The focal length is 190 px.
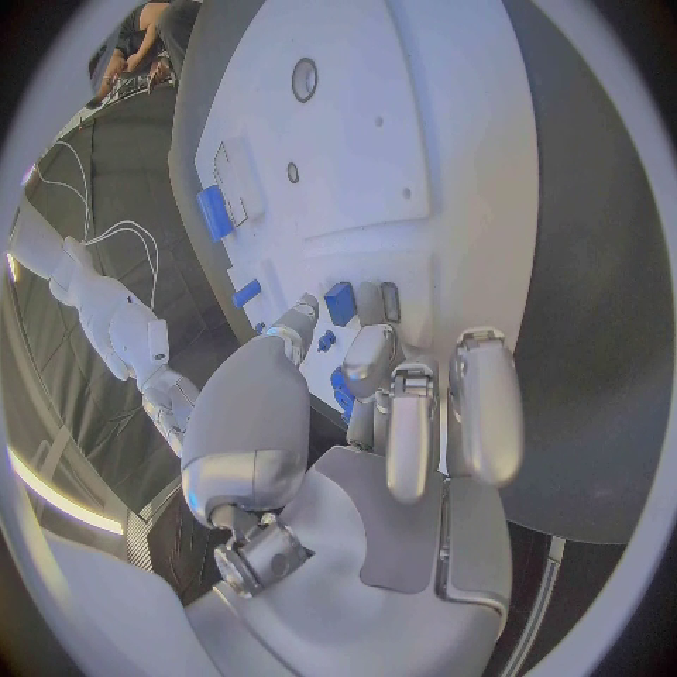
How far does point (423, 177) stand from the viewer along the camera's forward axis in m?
0.072

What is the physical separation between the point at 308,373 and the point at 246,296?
0.144m

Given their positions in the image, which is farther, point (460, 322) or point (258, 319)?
point (258, 319)

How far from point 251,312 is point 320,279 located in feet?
0.688

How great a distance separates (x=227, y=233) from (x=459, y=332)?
29.0 cm

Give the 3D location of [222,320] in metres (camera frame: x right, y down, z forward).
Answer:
(-0.775, -0.099, 1.088)

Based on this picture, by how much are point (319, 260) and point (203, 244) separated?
1.507ft

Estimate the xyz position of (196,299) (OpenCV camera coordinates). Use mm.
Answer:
(-844, -187, 912)

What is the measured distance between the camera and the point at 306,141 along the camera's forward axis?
0.096 metres

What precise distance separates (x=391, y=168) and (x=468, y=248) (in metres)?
0.050

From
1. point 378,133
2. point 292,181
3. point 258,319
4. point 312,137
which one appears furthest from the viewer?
point 258,319

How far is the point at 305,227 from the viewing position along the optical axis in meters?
0.137

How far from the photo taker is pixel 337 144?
0.087 metres

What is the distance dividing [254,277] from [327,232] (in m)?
0.159

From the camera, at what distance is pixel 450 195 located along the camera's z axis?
73 millimetres

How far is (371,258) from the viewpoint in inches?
4.63

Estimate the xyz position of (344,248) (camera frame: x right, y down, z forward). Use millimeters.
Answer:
(1, -52, 130)

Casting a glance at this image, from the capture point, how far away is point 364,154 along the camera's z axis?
0.082m

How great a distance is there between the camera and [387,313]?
13.1 cm

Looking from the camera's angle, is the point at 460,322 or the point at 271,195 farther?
the point at 271,195

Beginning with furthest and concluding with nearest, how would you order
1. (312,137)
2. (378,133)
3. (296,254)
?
(296,254) > (312,137) > (378,133)

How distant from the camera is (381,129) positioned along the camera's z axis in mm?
70
